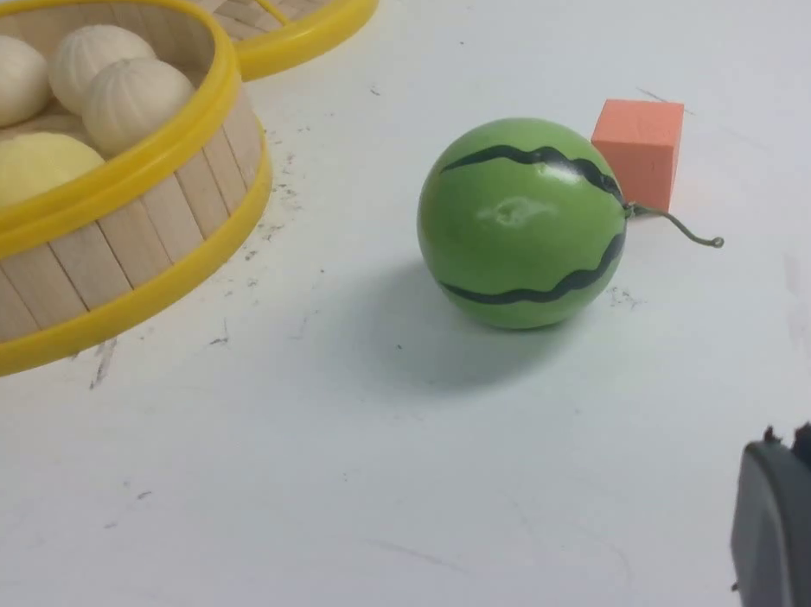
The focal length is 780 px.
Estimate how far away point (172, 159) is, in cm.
30.5
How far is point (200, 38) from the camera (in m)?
0.382
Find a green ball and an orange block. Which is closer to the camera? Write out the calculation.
Green ball: at (521, 215), depth ≈ 24.7 cm
Orange block: at (637, 133), depth ≈ 31.8 cm
Compare the depths: 24.7 < 31.8
Closer to the camera: green ball
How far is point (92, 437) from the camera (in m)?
0.284
